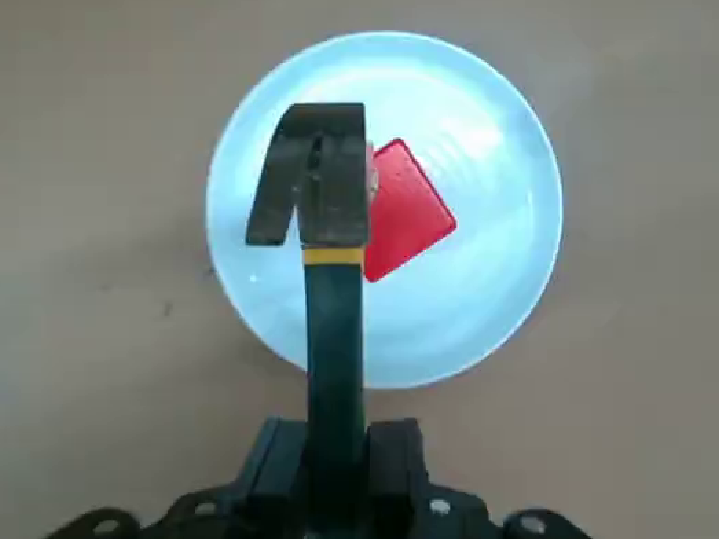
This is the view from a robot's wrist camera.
What's the spatial distance between the small red wooden cube seen at (x=408, y=212) and the pale-blue plate seen at (x=480, y=300) in millimeters? Just the number.
Answer: 79
The small red wooden cube seen at (x=408, y=212) closer than 400 millimetres to the lens? Write 1 for yes and 0 for no.
Answer: 1
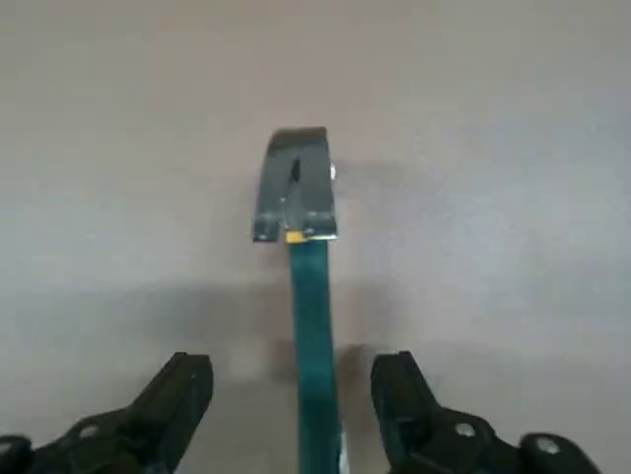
What's the spatial distance between pixel (x=383, y=164) and pixel (x=81, y=44) in millimeters? Just the number.
Answer: 186
Pixel (x=359, y=118) closer than 140 millimetres to the lens? Write 1 for yes and 0 for no.
Answer: 0
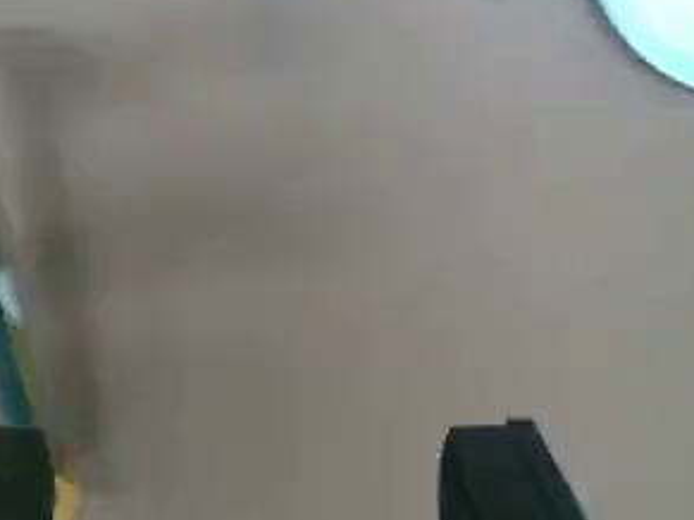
What's the spatial distance between pixel (x=411, y=318) and pixel (x=389, y=270) in millimeters? Just the number.
Answer: 31
Pixel (x=494, y=60) closer than 1000 millimetres to the lens? Write 1 for yes and 0 for no.
Answer: 1
